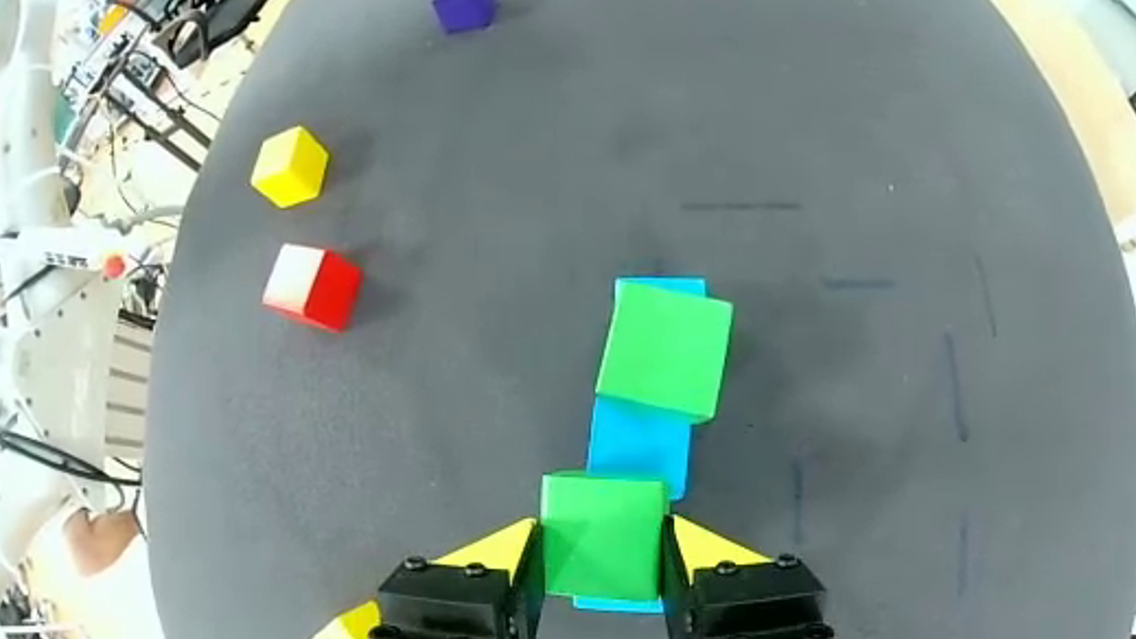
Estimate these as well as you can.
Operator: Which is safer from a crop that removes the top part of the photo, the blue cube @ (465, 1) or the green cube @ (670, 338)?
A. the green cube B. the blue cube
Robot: A
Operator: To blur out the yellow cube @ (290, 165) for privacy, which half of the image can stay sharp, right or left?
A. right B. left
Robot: A
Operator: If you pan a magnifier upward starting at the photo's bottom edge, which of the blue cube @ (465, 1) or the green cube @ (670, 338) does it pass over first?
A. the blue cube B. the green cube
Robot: B
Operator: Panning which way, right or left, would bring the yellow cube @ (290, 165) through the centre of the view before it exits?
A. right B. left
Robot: B
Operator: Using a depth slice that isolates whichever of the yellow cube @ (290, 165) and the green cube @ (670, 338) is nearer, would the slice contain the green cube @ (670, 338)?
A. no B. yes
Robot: B
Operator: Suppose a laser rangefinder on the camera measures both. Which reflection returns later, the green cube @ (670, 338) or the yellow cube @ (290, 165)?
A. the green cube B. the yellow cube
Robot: B
